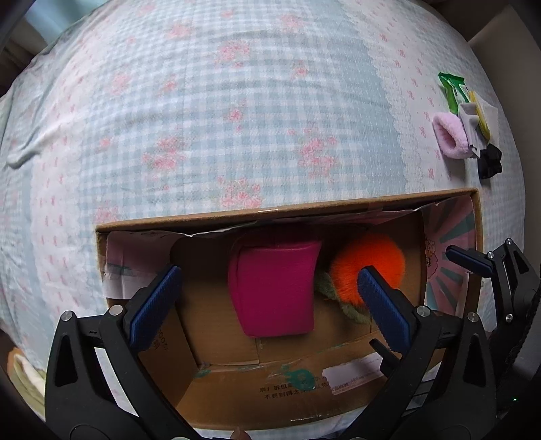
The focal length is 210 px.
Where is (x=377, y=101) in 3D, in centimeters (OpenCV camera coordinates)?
(14.1, -14.0, 22.6)

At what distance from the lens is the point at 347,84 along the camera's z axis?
0.22m

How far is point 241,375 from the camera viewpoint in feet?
0.54

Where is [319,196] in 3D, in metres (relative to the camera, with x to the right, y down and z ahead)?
(0.050, -0.011, 0.216)

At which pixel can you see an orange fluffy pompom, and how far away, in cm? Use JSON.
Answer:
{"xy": [372, 250], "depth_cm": 16.0}

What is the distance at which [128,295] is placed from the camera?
0.11 metres

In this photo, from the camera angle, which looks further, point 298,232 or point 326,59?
point 326,59

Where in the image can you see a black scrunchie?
[490, 162]

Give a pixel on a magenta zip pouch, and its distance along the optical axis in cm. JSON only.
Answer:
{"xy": [276, 291], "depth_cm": 14.3}

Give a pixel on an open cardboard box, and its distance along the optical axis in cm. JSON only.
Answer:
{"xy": [287, 212], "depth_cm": 11.0}

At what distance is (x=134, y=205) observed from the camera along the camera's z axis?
19.8 centimetres

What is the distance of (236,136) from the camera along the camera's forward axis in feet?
0.69

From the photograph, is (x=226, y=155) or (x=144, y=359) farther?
(x=226, y=155)

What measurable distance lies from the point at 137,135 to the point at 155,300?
207 millimetres

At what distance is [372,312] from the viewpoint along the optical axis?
0.09 metres

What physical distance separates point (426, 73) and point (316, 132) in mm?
279

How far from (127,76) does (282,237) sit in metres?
0.30

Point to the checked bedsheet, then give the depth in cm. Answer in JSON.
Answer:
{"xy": [237, 102], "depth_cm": 21.2}

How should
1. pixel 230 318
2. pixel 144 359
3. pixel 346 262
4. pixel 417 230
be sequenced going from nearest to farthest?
pixel 144 359
pixel 346 262
pixel 230 318
pixel 417 230

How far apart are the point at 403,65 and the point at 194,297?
0.44m

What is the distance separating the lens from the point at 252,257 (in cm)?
14.0

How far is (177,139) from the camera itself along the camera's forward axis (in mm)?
205
